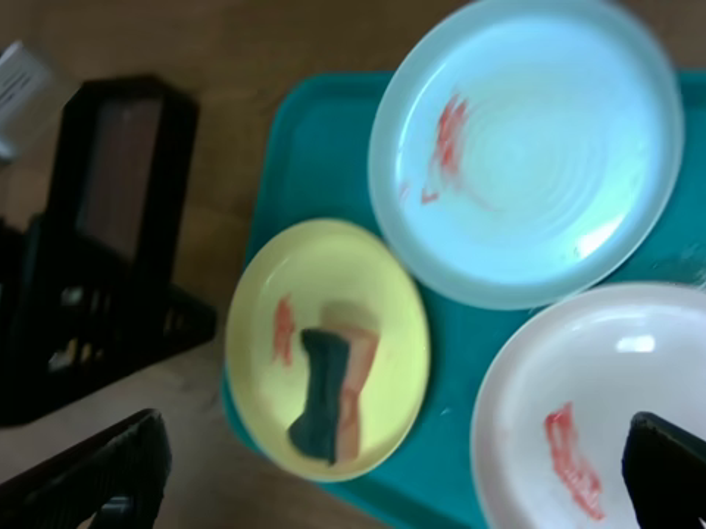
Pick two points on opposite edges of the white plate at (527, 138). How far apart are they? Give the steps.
Physical size ≈ 18.6 cm
Opposite edges: (369, 154), (680, 154)
Apparent size = 680 − 369 = 311 px
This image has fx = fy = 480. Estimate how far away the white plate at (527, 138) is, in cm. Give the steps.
Depth = focal length × physical size / apparent size = 480 × 18.6 / 311 = 28.7 cm
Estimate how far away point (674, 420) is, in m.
0.249
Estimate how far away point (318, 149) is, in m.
0.389
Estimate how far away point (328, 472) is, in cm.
33.2
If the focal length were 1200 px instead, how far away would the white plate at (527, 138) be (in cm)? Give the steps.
Depth = focal length × physical size / apparent size = 1200 × 18.6 / 311 = 71.8 cm
